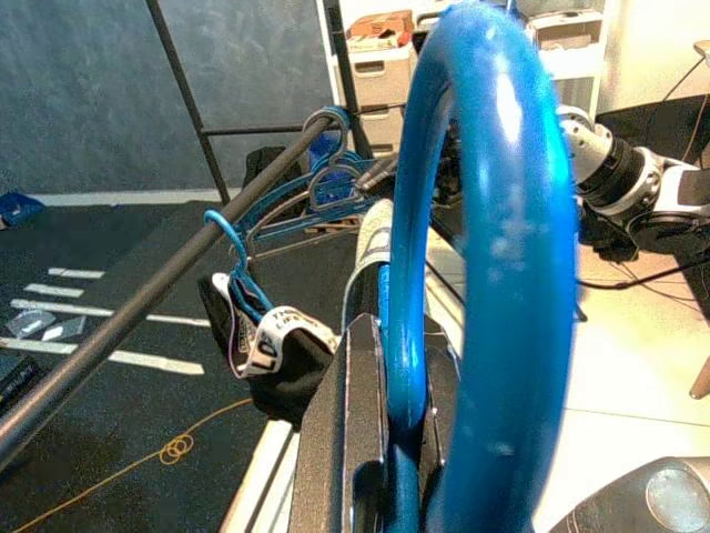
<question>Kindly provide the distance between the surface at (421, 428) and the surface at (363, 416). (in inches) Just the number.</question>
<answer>0.4</answer>
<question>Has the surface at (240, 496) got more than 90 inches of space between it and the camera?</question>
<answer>no</answer>
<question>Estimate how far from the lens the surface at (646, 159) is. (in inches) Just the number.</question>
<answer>14.7</answer>
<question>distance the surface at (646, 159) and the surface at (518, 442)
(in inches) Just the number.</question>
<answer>15.8</answer>
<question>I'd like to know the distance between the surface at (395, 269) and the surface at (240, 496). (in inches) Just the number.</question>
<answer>44.0</answer>
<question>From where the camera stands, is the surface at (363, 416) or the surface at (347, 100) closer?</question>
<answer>surface at (363, 416)</answer>
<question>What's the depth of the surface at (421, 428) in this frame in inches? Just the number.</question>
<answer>2.8</answer>
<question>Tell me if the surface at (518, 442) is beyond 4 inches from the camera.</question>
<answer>no</answer>
